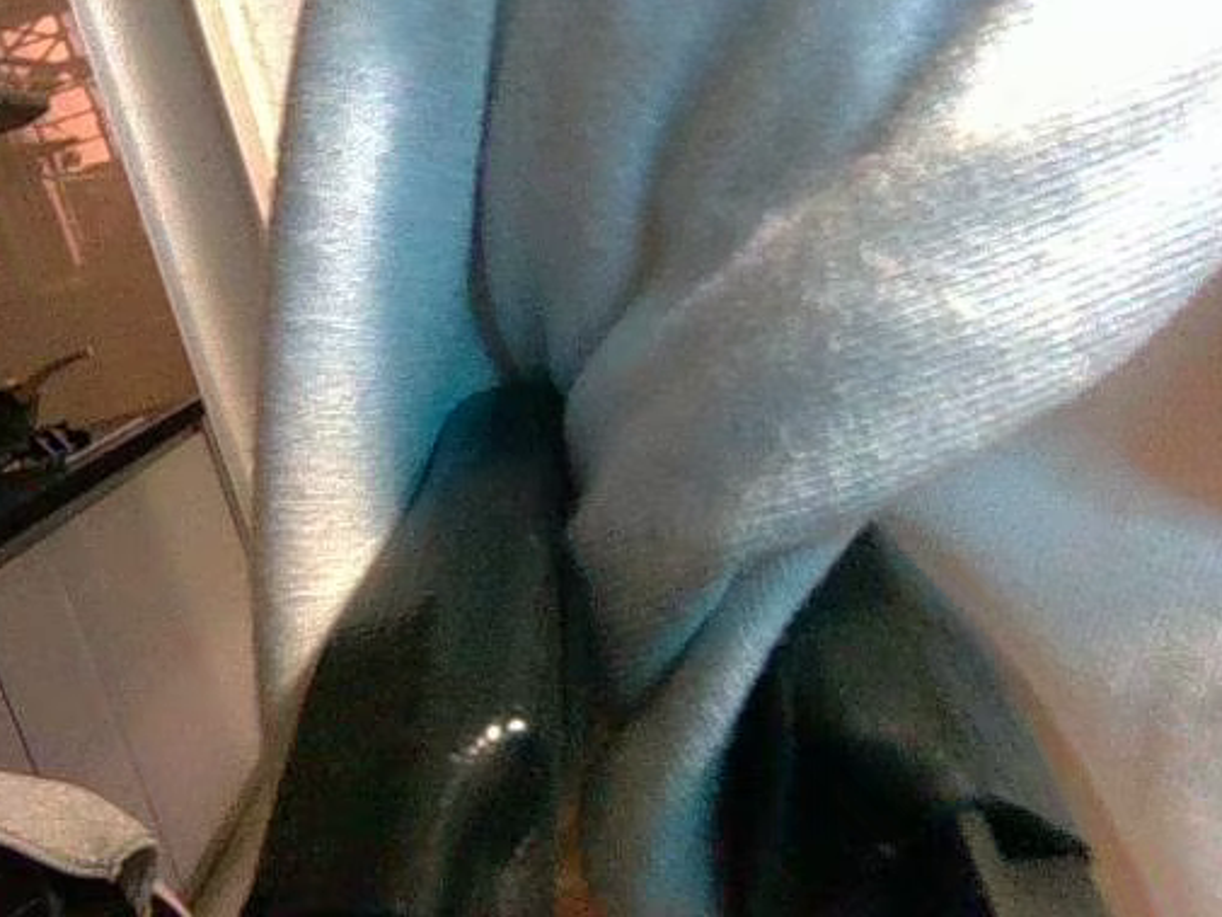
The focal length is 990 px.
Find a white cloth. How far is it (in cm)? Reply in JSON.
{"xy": [802, 105], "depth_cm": 6.4}
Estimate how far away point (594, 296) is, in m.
0.078
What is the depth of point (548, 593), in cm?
6.3
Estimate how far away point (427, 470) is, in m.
0.083
